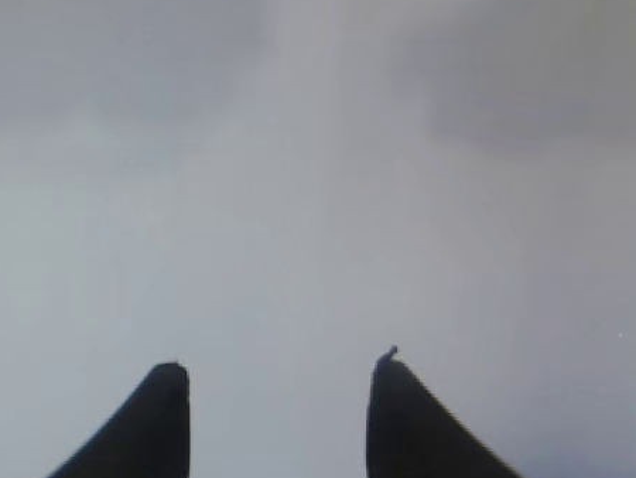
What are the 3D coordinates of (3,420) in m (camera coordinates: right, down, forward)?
(-0.123, 0.071, 0.267)

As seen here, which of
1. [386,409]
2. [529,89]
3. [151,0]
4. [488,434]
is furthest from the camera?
[488,434]

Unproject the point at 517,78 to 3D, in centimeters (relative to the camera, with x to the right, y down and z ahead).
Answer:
(7.2, -5.9, 26.0)

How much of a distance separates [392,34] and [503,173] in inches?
2.63

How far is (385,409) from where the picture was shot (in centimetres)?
10.5

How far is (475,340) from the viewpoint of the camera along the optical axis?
0.924ft

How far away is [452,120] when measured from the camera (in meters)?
0.260

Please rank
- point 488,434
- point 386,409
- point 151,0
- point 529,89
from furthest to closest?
1. point 488,434
2. point 529,89
3. point 151,0
4. point 386,409

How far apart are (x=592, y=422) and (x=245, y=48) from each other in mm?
204

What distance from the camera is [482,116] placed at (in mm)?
261

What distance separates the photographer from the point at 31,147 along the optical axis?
0.245 meters

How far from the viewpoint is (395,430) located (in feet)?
0.329

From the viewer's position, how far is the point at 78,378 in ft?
0.875

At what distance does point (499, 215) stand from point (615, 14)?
3.21 inches

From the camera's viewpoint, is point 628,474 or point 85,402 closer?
point 85,402

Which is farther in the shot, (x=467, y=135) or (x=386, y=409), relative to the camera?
(x=467, y=135)

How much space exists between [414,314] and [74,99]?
151mm

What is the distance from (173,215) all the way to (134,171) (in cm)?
2.1

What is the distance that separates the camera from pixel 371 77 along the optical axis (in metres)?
0.253

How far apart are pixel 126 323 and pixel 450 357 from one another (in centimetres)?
12.8

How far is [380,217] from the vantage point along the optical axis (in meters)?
0.266

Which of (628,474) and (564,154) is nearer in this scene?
(564,154)

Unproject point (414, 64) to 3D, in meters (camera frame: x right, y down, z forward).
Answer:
(0.035, -0.063, 0.254)
